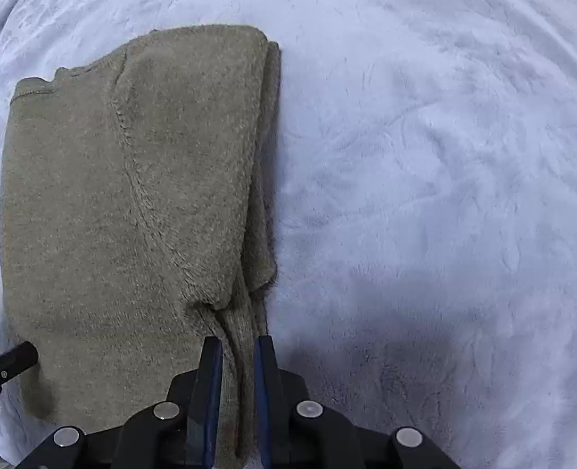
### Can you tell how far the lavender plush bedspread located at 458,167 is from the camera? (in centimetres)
14.7

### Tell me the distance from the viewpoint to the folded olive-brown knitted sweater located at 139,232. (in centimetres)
13.7

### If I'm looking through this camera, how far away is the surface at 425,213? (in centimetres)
14.8

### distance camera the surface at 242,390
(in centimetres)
13.5

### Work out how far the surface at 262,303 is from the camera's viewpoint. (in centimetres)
15.6

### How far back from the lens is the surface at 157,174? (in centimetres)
13.9

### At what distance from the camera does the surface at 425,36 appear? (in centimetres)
16.0

